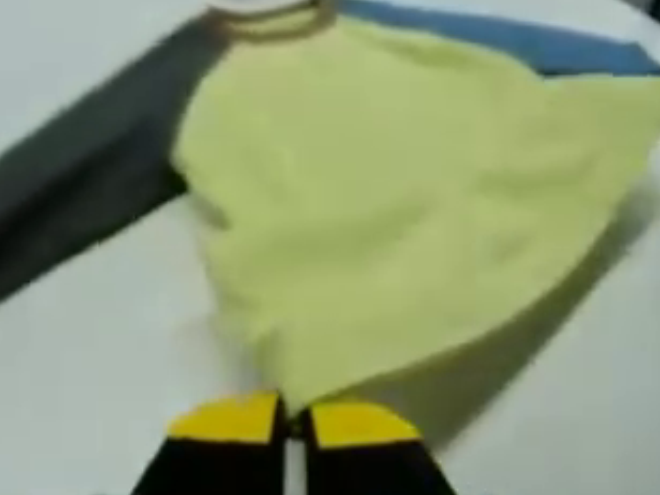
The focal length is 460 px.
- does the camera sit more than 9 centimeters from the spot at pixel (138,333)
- yes
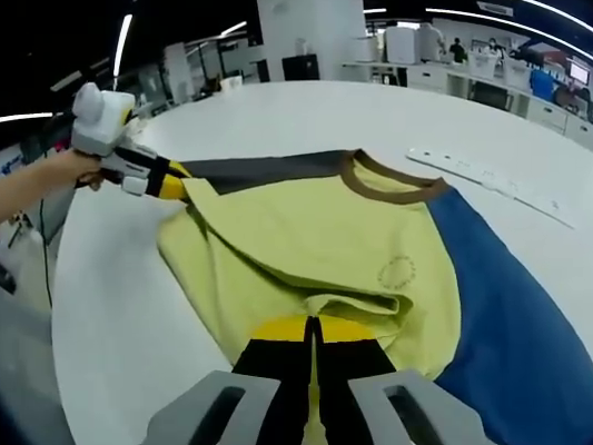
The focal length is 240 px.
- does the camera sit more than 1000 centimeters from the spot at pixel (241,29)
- no
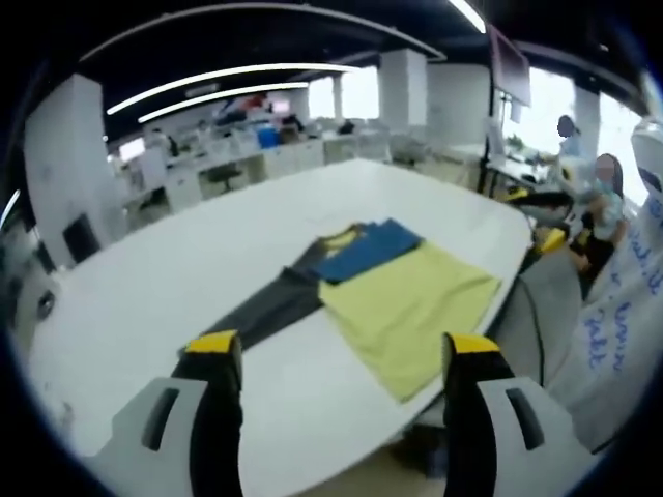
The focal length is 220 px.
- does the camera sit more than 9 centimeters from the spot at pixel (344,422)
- yes
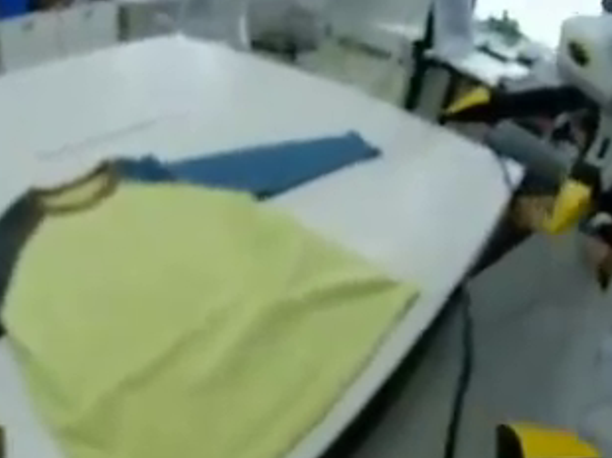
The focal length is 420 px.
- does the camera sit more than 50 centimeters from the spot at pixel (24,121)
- yes
